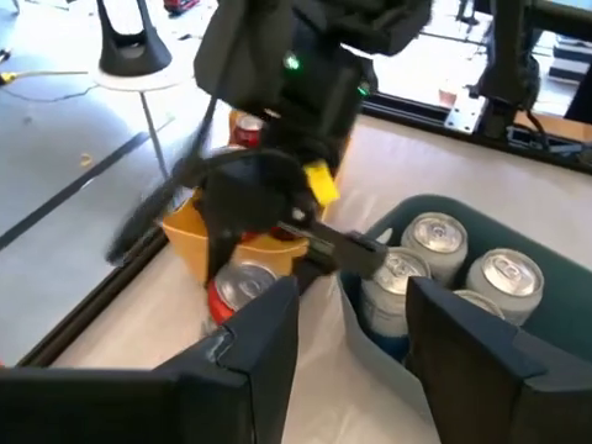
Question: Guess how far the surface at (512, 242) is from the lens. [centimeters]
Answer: 40.7 centimeters

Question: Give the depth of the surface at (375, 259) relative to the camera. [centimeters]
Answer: 26.8 centimeters

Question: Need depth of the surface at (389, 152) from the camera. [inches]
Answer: 27.9 inches

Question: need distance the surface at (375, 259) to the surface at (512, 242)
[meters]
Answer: 0.221 meters

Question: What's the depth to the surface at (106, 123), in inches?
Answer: 95.2 inches

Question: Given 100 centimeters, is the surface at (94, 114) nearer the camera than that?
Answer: No

